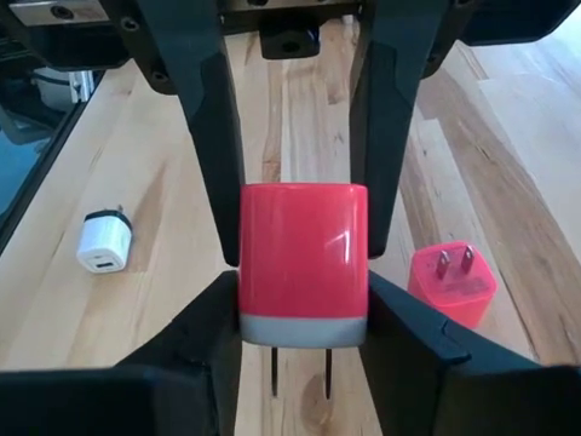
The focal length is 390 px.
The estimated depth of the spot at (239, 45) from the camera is 47.5cm.
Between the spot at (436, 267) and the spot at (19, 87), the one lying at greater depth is the spot at (19, 87).
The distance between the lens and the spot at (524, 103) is 33.1cm.
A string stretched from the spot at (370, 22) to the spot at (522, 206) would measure 21.6cm.
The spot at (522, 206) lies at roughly 26.5cm from the camera.
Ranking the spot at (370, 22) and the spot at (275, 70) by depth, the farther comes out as the spot at (275, 70).
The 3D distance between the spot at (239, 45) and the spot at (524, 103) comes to 31.5cm.
